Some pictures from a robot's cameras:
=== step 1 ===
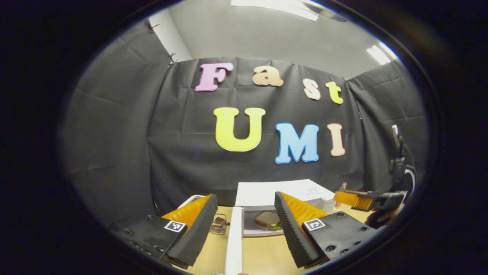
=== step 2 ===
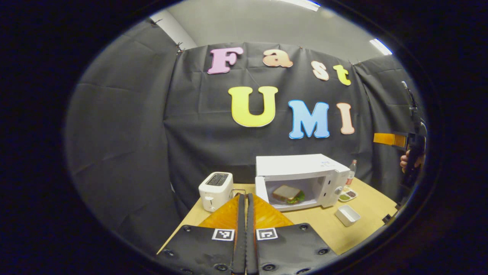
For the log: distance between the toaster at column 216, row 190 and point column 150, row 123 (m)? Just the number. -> 0.631
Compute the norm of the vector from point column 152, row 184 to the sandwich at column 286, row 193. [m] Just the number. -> 0.832
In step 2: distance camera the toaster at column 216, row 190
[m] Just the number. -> 0.477
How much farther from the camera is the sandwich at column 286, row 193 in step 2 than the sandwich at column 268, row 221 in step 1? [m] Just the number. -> 0.093
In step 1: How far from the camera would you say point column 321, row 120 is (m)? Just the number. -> 0.836
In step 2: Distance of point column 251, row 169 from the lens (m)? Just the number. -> 0.831
